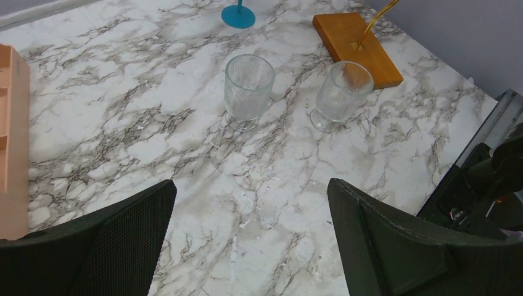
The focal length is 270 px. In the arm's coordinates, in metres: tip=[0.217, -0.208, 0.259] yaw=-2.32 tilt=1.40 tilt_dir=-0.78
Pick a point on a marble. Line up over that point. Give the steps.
Marble: at (127, 58)
Going straight down, the gripper lands at: (229, 255)
Gap right in the image ≈ -0.202 m
Gap up in the image ≈ 0.330 m
Image right, in the arm's axes = (cos(yaw), sin(yaw)) = (cos(-2.32), sin(-2.32)) = (-0.681, -0.732)
Image up, in the arm's axes = (-sin(yaw), cos(yaw)) = (0.732, -0.681)
Move = gap right · image right + gap up · image up = -0.202 · (-0.681, -0.732) + 0.330 · (0.732, -0.681) = (0.379, -0.077) m
Target = tip + move = (0.217, -0.208) + (0.379, -0.077) = (0.596, -0.285) m
Distance to move = √(0.379² + (-0.077)²) = 0.387 m
Already lined up (within 0.02 m)? 0.387 ≥ 0.02, so no
